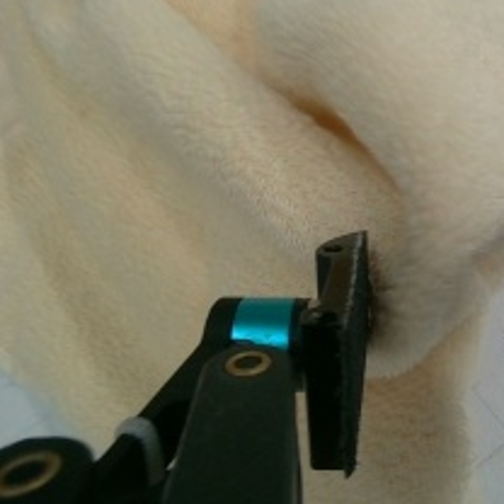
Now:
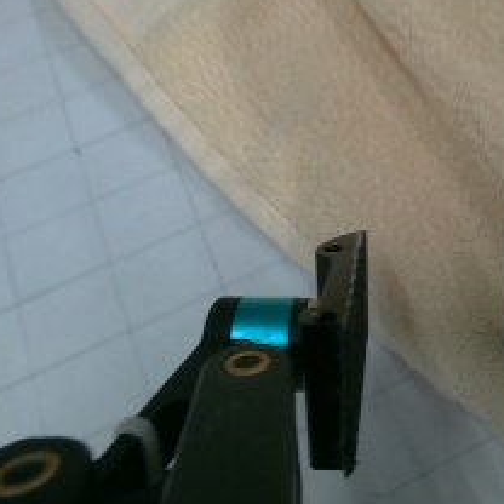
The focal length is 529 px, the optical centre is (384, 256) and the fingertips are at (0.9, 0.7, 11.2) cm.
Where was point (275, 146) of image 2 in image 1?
[0, 302]
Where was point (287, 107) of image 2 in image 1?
[11, 273]
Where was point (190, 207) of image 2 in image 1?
out of view
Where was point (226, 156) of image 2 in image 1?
out of view
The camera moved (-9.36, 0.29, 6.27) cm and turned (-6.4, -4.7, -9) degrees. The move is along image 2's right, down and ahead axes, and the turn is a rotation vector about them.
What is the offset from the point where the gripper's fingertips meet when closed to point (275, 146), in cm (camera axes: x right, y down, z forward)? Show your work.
In image 1: (0, 302)
Lens distortion: small
Without the rotation = (0, 302) rotated by (6.4, 4.7, 9) degrees = (64, 188)
Disparity in x = 64 - 275 = -211 px
Pixels from centre = 64 - 384 = -320 px
Depth = (focal length * move right - pixels from centre * move ahead) / disparity = (529 * (-9.36) - (-320) * 6.27) / (-211) = (-4951.44 - (-2006.4)) / (-211) = -2945.04 / (-211) = 14.0 cm
Right of the camera = (x - centre x) * depth / focal length = (275 - 384) * 14.0 / 529 = -2.9 cm
Down from the camera = (y - centre y) * depth / focal length = (146 - 256) * 14.0 / 529 = -2.9 cm
Offset = (right, down, depth) - fingertips = (-2.9, -2.9, 14.0) - (0.9, 0.7, 11.2) = (-3.8, -3.6, 2.8) cm
Between the fingers? no
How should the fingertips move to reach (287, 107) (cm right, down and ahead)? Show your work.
In image 1: (11, 273)
Lens distortion: small
Without the rotation = (11, 273) rotated by (6.4, 4.7, 9) degrees = (76, 162)
Disparity in x = 76 - 287 = -211 px
Pixels from centre = 76 - 384 = -308 px
Depth = (focal length * move right - pixels from centre * move ahead) / disparity = (529 * (-9.36) - (-308) * 6.27) / (-211) = (-4951.44 - (-1931.16)) / (-211) = -3020.28 / (-211) = 14.3 cm
Right of the camera = (x - centre x) * depth / focal length = (287 - 384) * 14.3 / 529 = -2.6 cm
Down from the camera = (y - centre y) * depth / focal length = (107 - 256) * 14.3 / 529 = -4.0 cm
Offset = (right, down, depth) - fingertips = (-2.6, -4.0, 14.3) - (0.9, 0.7, 11.2) = (-3.5, -4.7, 3.1) cm
Between the fingers? no
